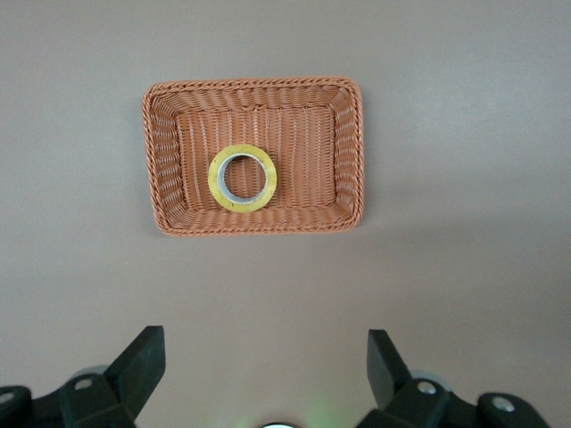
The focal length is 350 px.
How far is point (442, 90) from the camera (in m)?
0.597
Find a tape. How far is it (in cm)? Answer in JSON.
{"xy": [236, 204], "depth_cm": 57.1}
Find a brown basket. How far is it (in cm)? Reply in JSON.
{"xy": [304, 120], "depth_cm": 59.7}
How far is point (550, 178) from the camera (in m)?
0.623
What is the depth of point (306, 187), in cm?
61.8
